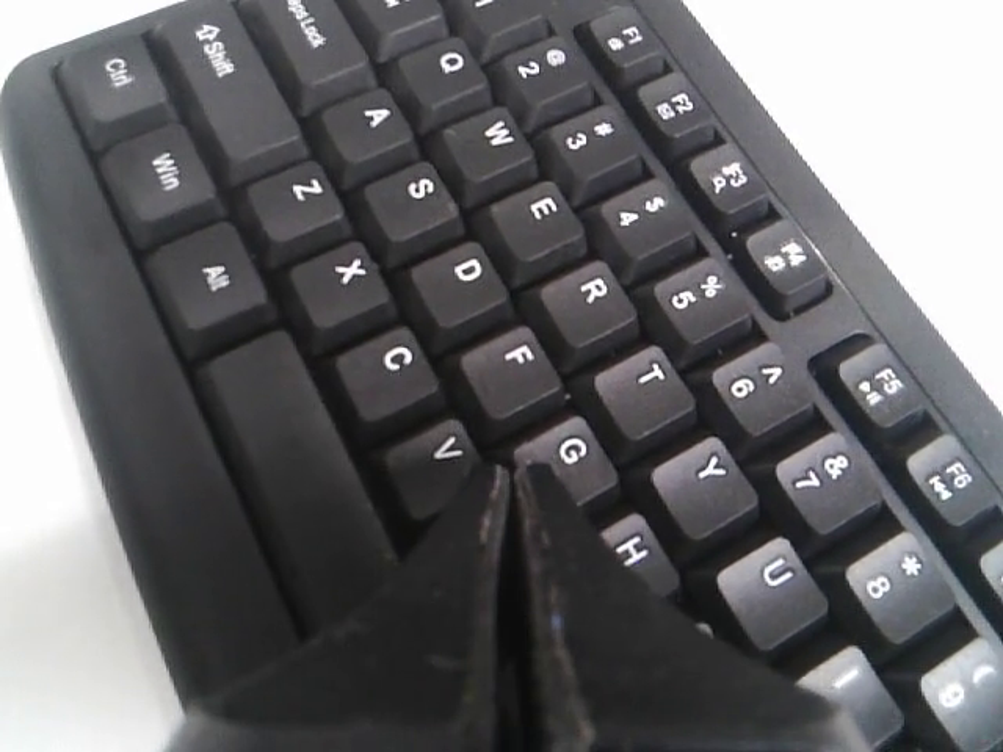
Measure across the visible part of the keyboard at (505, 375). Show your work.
Actual span ≈ 16.4 cm
Opposite edges: (69, 375), (967, 375)
Apparent span = 967 - 69 = 898 px
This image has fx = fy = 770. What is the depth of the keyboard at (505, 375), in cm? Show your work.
Depth = focal length × actual span / apparent span = 770 × 16.4 / 898 = 14.1 cm
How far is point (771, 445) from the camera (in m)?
0.137
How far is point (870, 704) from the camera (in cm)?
12.1
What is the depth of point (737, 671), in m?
0.062
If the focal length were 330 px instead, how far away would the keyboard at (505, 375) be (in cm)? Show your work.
Depth = focal length × actual span / apparent span = 330 × 16.4 / 898 = 6.0 cm
